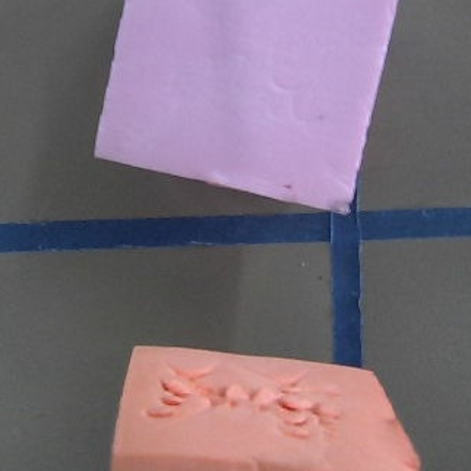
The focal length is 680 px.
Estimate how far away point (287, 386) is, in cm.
13.5
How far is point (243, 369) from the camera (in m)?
0.14
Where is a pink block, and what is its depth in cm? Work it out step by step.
Location: (255, 34)
Edges: (119, 32), (376, 89)
Size in the image = √((376 − 119)² + (89 − 32)²) = 263 px
Physical size ≈ 6.1 cm
Depth = focal length × physical size / size in the image = 680 × 6.1 / 263 = 15.8 cm
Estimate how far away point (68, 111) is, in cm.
21.8
